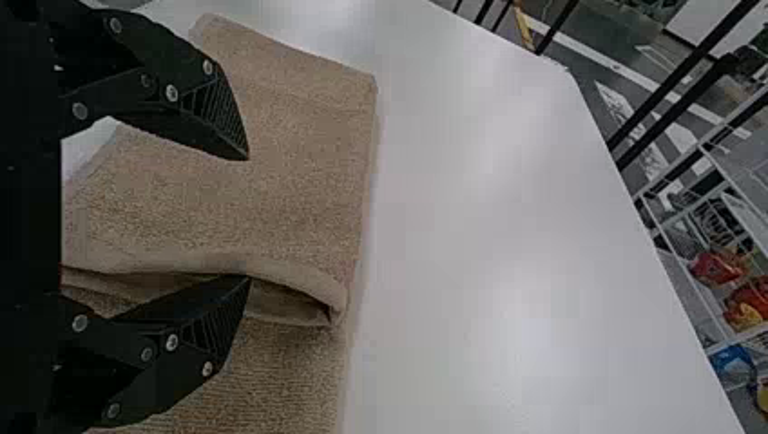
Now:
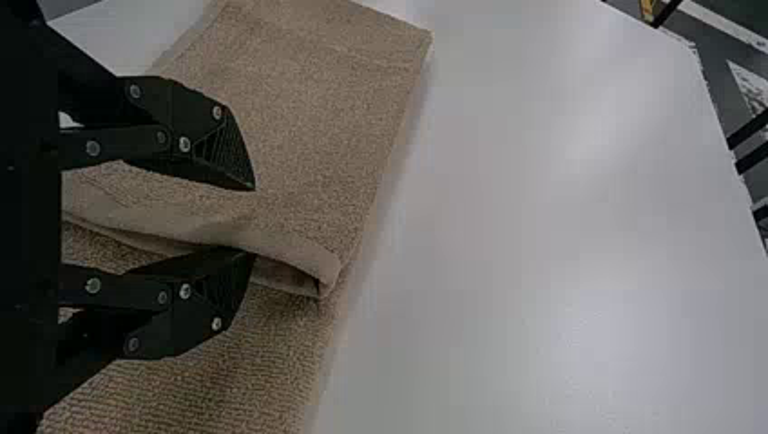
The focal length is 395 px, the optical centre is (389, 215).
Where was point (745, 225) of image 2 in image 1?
[624, 206]
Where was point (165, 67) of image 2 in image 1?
hidden
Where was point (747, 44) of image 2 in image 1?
[606, 67]
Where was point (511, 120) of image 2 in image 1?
[440, 136]
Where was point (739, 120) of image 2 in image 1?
[611, 129]
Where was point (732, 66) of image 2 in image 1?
[599, 85]
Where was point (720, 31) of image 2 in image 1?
[585, 57]
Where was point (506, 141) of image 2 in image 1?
[439, 154]
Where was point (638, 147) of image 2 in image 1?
[540, 152]
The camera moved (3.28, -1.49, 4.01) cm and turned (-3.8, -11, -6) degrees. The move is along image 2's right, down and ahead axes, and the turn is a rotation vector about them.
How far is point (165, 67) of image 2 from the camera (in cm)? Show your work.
Same point in image 1: hidden, so can't triangulate
Depth: about 26.1 cm
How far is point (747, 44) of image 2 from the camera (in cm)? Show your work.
Same point in image 1: (606, 67)
Lens distortion: small
Corrected for the turn = (606, 67) rotated by (3.8, 11, 6) degrees = (746, 44)
Shift in x = 746 - 747 = -1 px, too small to triangulate
Depth: about 391.1 cm
